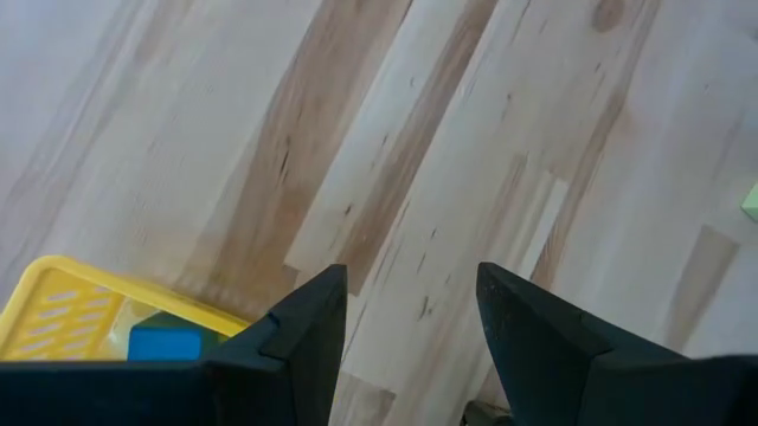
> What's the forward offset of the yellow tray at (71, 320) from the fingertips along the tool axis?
41 millimeters.
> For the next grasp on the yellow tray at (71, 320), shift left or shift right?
Left.
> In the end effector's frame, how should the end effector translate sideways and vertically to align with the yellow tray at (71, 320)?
Left 144 millimeters, down 43 millimeters.
